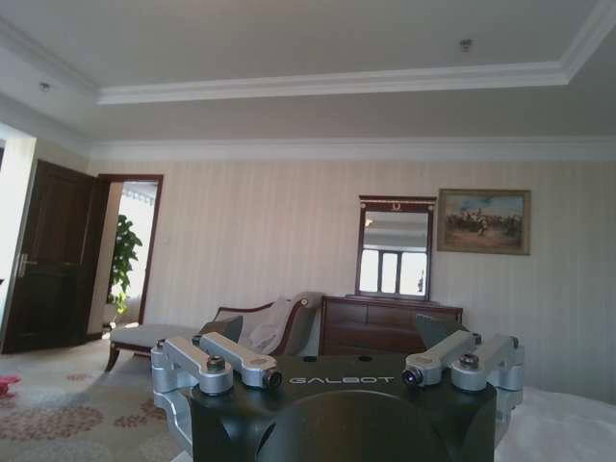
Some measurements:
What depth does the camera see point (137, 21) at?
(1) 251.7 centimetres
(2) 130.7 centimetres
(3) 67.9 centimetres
1
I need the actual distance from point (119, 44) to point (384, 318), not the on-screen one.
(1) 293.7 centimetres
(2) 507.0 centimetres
1
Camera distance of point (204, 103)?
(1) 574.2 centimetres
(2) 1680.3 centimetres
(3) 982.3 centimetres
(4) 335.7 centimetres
4
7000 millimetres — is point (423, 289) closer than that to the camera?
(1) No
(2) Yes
2
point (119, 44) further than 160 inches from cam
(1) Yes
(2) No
2
